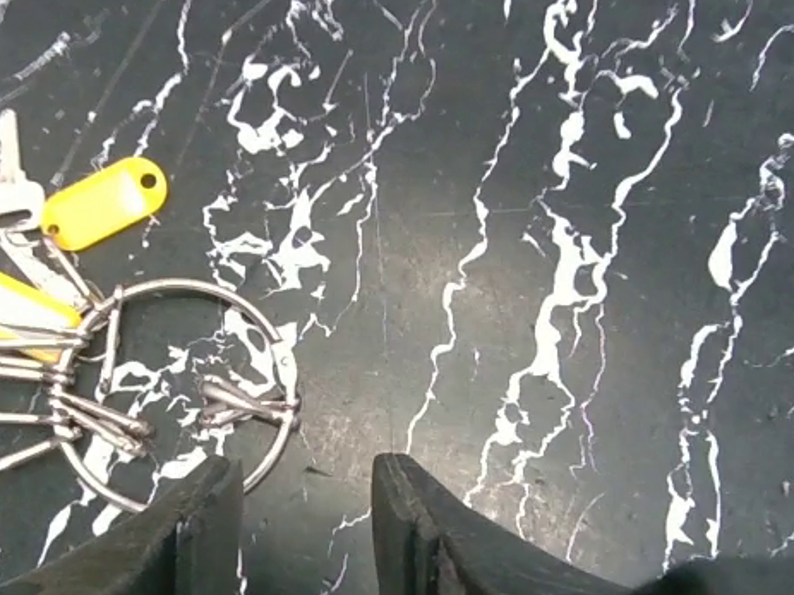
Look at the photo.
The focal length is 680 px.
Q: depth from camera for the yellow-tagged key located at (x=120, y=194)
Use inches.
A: I'd say 9.8in.
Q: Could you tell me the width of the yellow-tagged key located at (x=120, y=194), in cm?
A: 2.2cm
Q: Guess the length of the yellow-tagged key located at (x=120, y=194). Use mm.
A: 48mm end to end.
